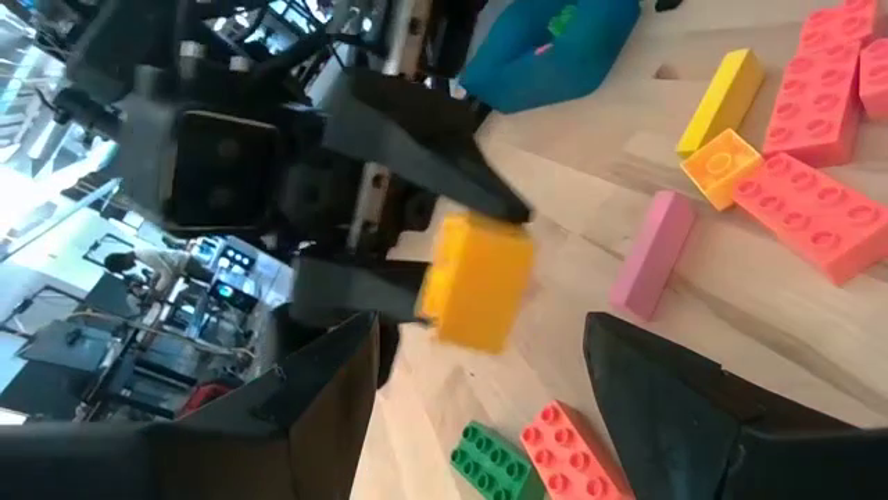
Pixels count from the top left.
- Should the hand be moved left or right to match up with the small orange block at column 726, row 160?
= right
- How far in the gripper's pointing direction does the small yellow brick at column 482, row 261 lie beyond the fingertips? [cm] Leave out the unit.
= 1.0
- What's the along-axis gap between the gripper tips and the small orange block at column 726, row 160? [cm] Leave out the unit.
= 15.4
